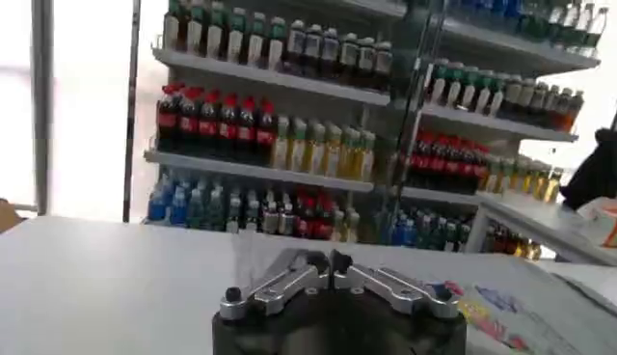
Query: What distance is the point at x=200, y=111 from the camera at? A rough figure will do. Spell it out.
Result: One hundred sixteen centimetres
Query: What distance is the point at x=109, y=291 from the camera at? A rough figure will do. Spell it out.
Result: Thirty-two centimetres
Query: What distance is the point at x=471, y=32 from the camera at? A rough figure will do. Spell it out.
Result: One hundred thirty-one centimetres
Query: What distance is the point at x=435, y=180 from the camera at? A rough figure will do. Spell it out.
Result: One hundred forty-two centimetres
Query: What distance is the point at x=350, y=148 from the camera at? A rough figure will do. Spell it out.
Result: One hundred thirty centimetres
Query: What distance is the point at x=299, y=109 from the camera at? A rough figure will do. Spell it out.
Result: One hundred fifty-seven centimetres
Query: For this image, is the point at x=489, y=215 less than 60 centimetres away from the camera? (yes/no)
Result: No
